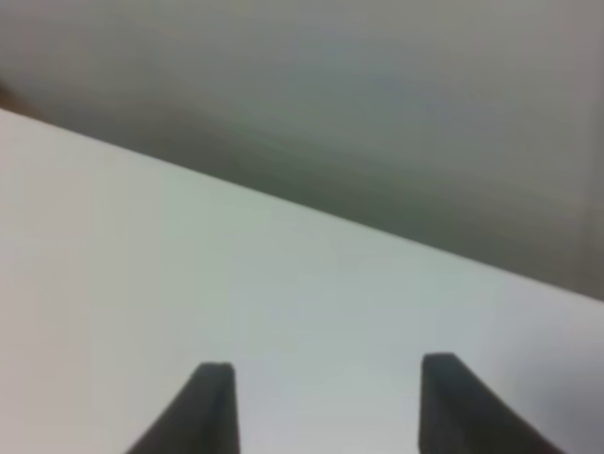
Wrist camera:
Prompt: What depth does the camera see pixel (x=531, y=253) at? I need it in inches. No need to be exact. Answer in JSON.
Response: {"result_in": 19}

Prompt: How far off is pixel (x=88, y=204) from whoever took this picture? I need it in inches. No need to be exact. Answer in JSON.
Response: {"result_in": 14}

Prompt: In three-dimensional space, how far apart are pixel (x=413, y=363) and pixel (x=531, y=253)? I need it in inches. No need to be exact. Answer in JSON.
Response: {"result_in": 11}

Prompt: Let me know the depth of pixel (x=270, y=157). I need it in inches. No need to be exact. Answer in JSON.
Response: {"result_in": 22}

Prompt: Is pixel (x=83, y=142) out past 30 inches from the camera? Answer in JSON.
Response: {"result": false}

Prompt: Say the depth of pixel (x=297, y=28). I need it in inches. No need to be exact. Answer in JSON.
Response: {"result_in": 15}

Prompt: Which has the larger distance to the camera, pixel (x=413, y=363) or pixel (x=3, y=194)? Answer in JSON.
Response: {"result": "pixel (x=3, y=194)"}

